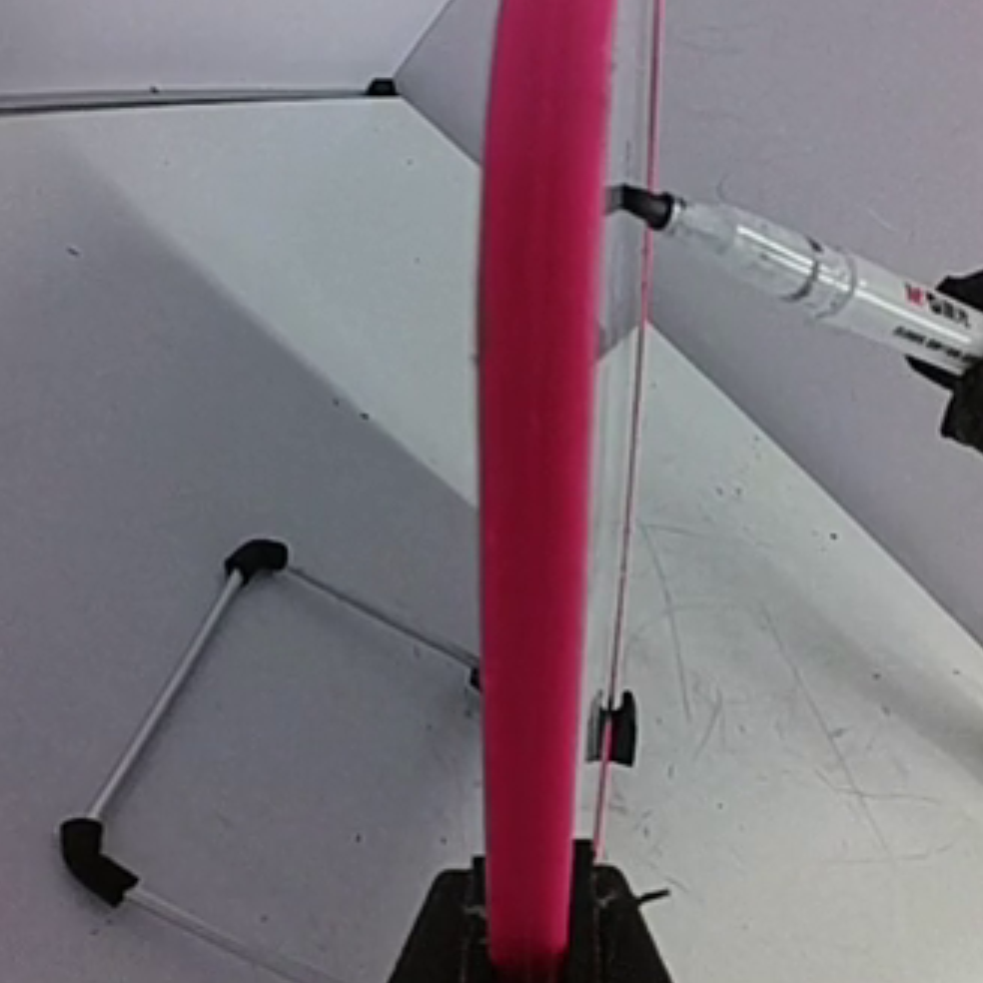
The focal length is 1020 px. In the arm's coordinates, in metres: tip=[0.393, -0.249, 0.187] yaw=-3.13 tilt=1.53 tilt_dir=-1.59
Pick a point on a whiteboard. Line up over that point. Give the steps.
Whiteboard: at (537, 280)
Going straight down, the gripper lands: below the picture
Offset right in the picture ~ -0.040 m
Offset up in the picture ~ -0.008 m (as if seen from straight overhead; perspective puts the point's pixel above the landing spot)
Picture right, in the arm's axes = (cos(yaw), sin(yaw)) = (cos(-3.13), sin(-3.13)) = (-1.000, -0.012)
Picture up, in the arm's axes = (-sin(yaw), cos(yaw)) = (0.012, -1.000)
Move = offset right * picture right + offset up * picture up = -0.040 * (-1.000, -0.012) + (-0.008) * (0.012, -1.000) = (0.040, 0.008) m
New position = tip + move = (0.393, -0.249) + (0.040, 0.008) = (0.433, -0.241) m
Length of the move = sqrt(0.040**2 + 0.008**2) = 0.041 m
Lined up to begin with (within 0.02 m)? 0.041 >= 0.02, so no
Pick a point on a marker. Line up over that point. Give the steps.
Marker: at (816, 274)
Going straight down, the gripper lands: below the picture
Offset right in the picture ~ 0.004 m
Offset up in the picture ~ 0.059 m
Picture right, in the arm's axes = (cos(yaw), sin(yaw)) = (cos(-3.13), sin(-3.13)) = (-1.000, -0.012)
Picture up, in the arm's axes = (-sin(yaw), cos(yaw)) = (0.012, -1.000)
Move = offset right * picture right + offset up * picture up = 0.004 * (-1.000, -0.012) + 0.059 * (0.012, -1.000) = (-0.003, -0.059) m
New position = tip + move = (0.393, -0.249) + (-0.003, -0.059) = (0.390, -0.308) m
Length of the move = sqrt((-0.003)**2 + (-0.059)**2) = 0.059 m
Lined up to begin with (within 0.02 m)? 0.059 >= 0.02, so no
